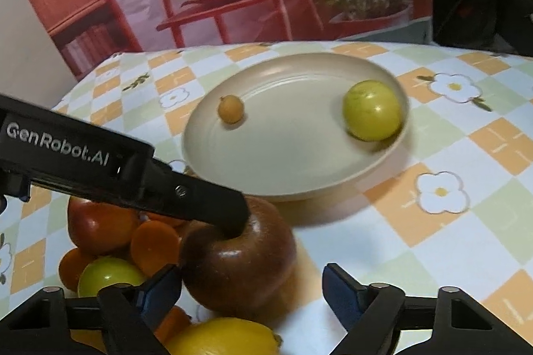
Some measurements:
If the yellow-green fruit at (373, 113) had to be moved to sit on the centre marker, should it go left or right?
Left
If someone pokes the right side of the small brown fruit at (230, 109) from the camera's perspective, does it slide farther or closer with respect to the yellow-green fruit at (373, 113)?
Farther
